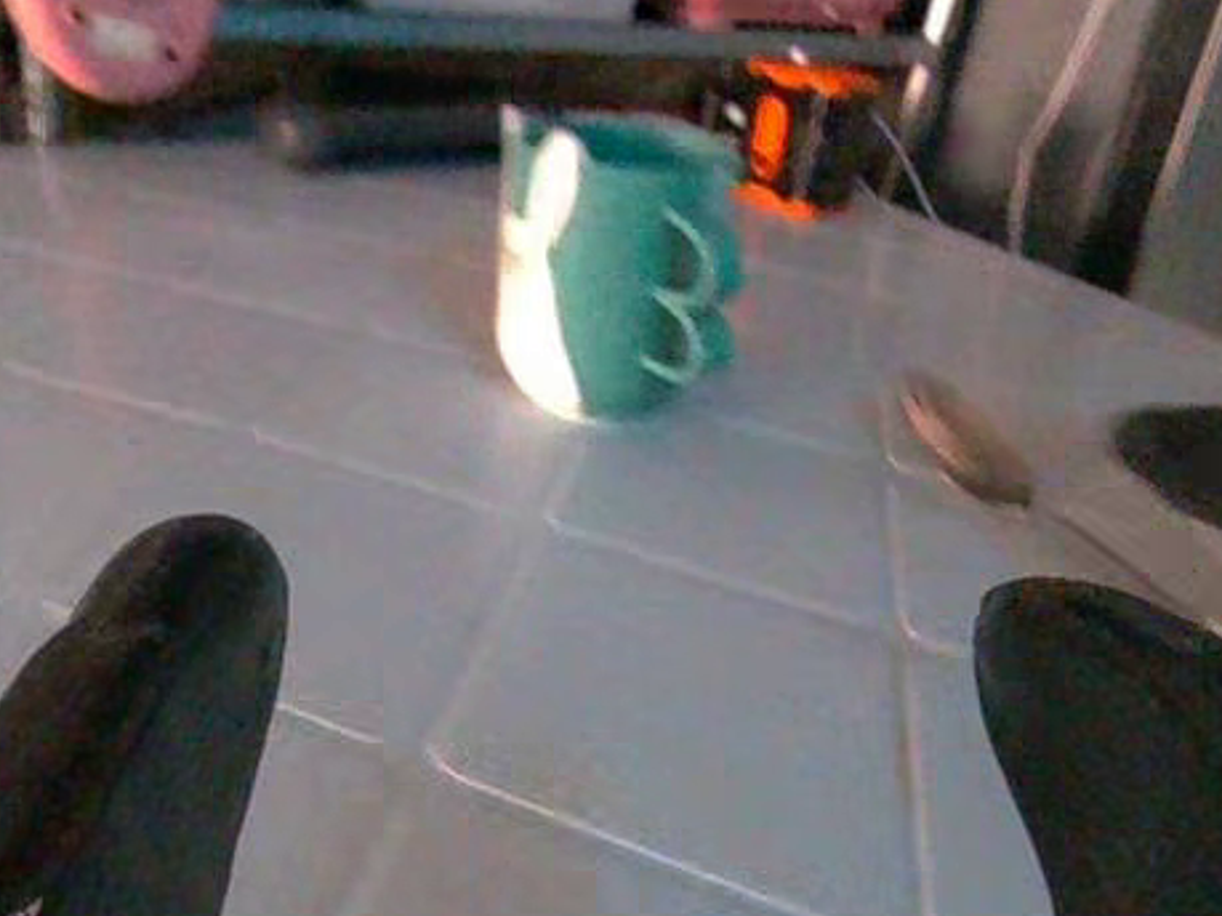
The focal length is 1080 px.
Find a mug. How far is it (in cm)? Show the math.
Pixel: (621, 256)
Edges: (501, 262), (740, 271)
Size in pixels = √((740 - 501)² + (271 - 262)²) = 239 px
True size ≈ 8.3 cm
Distance from the camera = focal length · true size / size in pixels = 1080 · 8.3 / 239 = 37.5 cm
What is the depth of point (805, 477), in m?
0.369
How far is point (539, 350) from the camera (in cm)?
37.6
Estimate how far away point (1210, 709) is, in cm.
7.2
